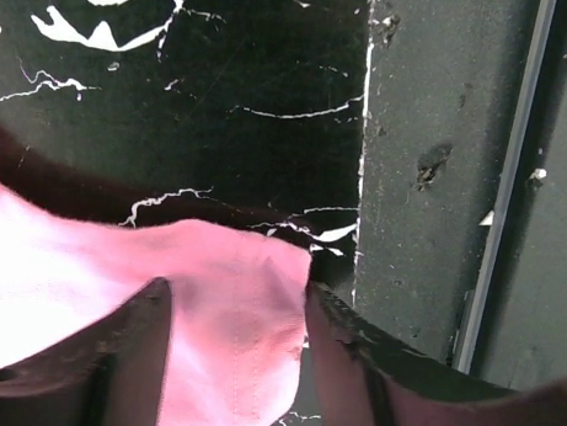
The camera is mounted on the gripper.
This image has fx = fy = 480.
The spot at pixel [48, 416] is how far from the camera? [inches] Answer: Looks like 2 in.
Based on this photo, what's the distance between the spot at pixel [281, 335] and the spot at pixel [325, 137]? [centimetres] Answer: 6 cm
